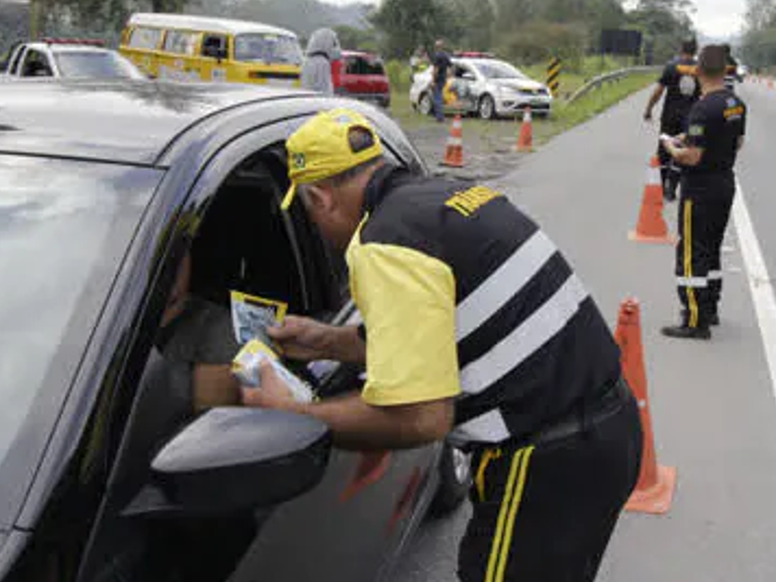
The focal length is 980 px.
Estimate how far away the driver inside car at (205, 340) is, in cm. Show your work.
Opposite edges: (186, 251), (222, 405)
Real size ≈ 35.0 cm
Size in the image = √((222 − 186)² + (405 − 251)²) = 158 px
Distance from the camera = focal length × real size / size in the image = 980 × 35.0 / 158 = 217.1 cm
